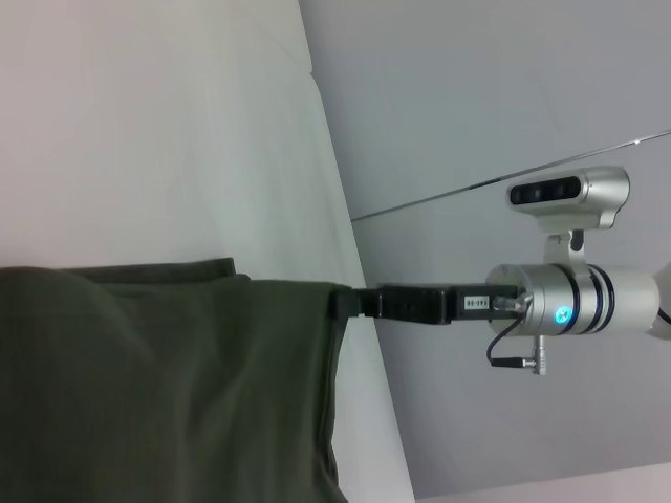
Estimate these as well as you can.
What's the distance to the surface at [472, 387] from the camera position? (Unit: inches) 32.8 inches
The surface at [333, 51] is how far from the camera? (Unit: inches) 34.8 inches
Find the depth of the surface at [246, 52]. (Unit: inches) 24.9 inches
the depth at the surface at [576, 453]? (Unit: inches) 31.2 inches
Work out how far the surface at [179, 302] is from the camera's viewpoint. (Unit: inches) 13.8 inches
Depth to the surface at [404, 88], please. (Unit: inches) 33.6 inches
